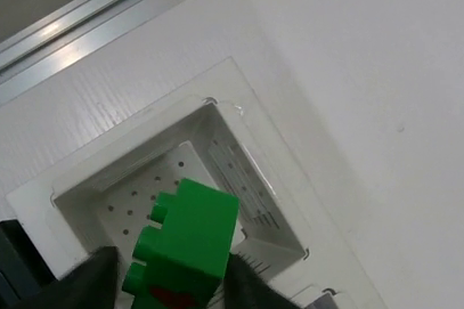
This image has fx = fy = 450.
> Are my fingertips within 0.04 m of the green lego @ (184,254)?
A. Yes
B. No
A
